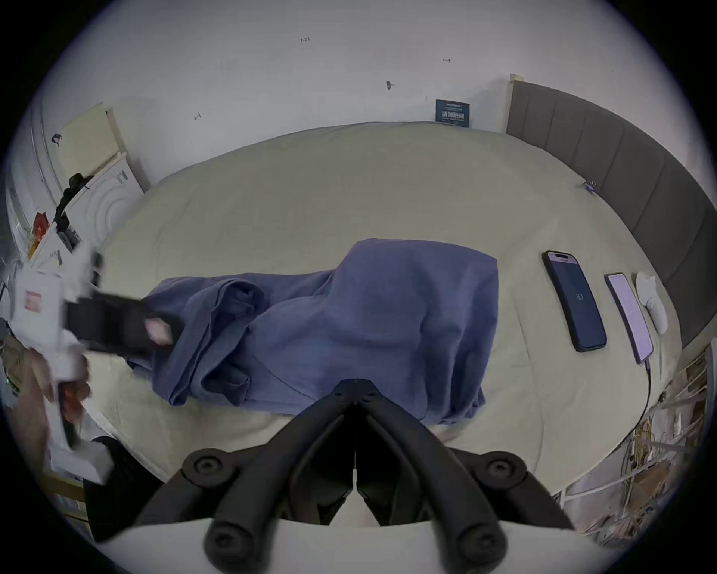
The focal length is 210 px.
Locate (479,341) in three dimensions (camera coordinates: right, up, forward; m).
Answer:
(0.084, -0.037, 0.130)

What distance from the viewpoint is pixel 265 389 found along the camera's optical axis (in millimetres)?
144

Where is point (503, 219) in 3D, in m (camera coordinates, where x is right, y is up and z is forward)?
(0.226, 0.106, 0.269)

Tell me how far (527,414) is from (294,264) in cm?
29.1

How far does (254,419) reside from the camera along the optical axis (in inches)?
5.79

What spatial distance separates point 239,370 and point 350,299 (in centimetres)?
10.8

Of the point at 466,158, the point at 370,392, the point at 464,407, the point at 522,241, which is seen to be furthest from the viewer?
the point at 466,158

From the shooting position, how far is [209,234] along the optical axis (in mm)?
311

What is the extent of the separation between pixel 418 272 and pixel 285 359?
0.114 m

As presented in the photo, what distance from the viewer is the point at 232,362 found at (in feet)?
0.497

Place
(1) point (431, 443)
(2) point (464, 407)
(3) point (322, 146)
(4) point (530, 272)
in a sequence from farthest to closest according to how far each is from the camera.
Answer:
1. (3) point (322, 146)
2. (4) point (530, 272)
3. (2) point (464, 407)
4. (1) point (431, 443)

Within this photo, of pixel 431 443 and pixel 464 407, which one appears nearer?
pixel 431 443

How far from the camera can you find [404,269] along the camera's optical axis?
145mm

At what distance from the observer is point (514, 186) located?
1.066 ft

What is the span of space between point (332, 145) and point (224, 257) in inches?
18.52

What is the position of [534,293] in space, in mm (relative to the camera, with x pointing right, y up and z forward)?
(207, -7, 194)

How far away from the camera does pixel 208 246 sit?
0.289 metres

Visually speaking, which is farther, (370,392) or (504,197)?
(504,197)

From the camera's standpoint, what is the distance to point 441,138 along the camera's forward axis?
1.728 ft

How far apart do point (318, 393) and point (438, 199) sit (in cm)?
31.4

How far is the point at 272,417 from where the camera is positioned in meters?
0.148

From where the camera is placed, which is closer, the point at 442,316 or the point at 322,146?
the point at 442,316

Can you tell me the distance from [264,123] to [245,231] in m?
0.892
